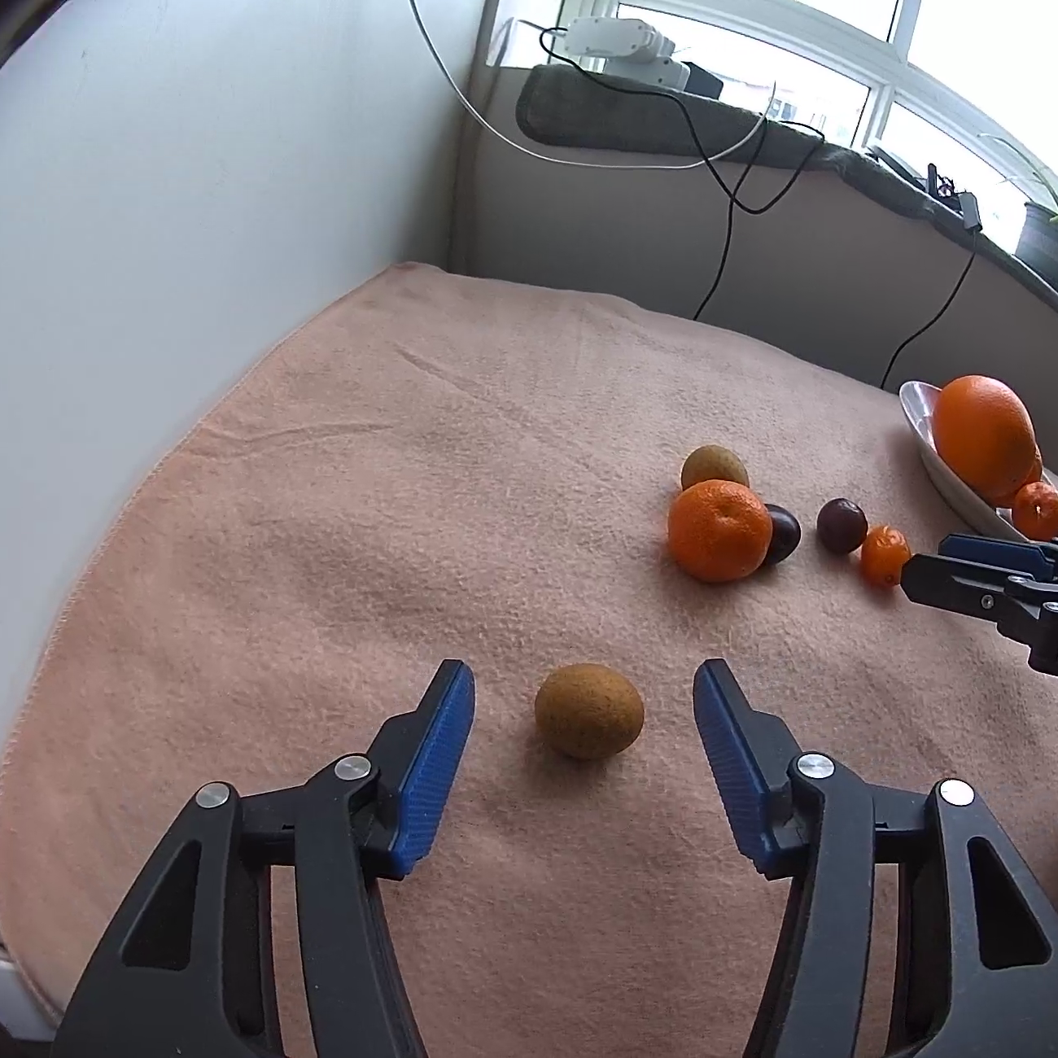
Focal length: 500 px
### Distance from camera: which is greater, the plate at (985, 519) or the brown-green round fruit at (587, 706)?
The more distant is the plate.

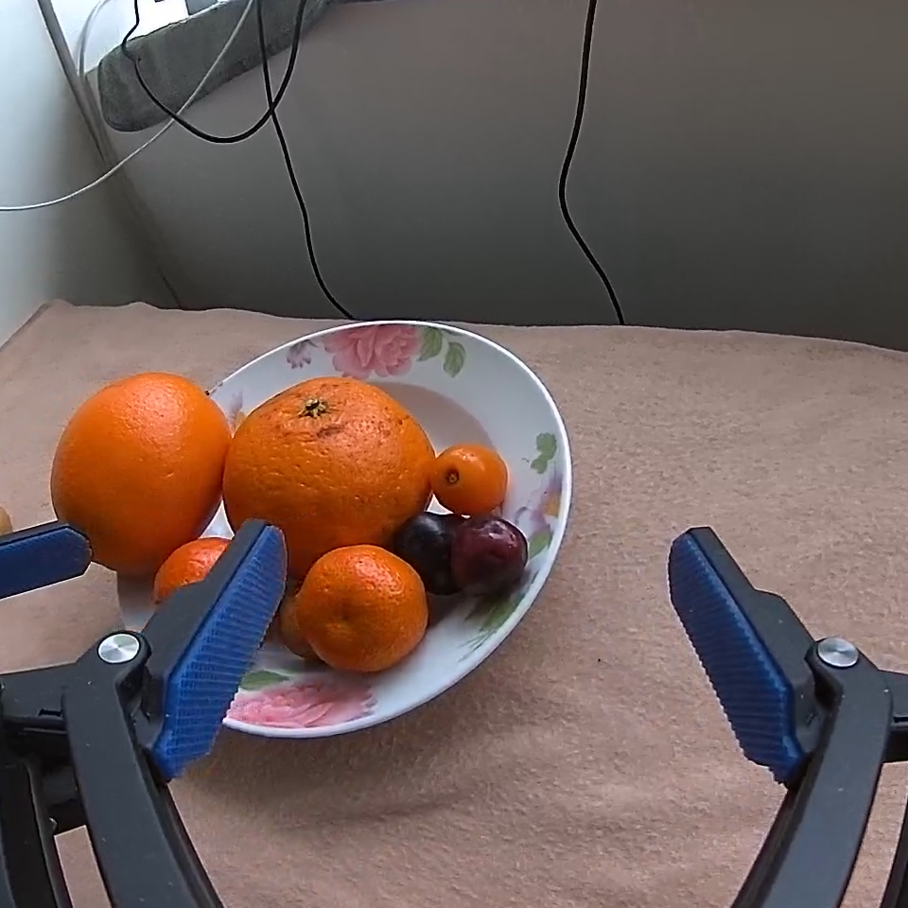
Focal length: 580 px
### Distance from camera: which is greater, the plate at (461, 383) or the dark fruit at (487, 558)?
The more distant is the plate.

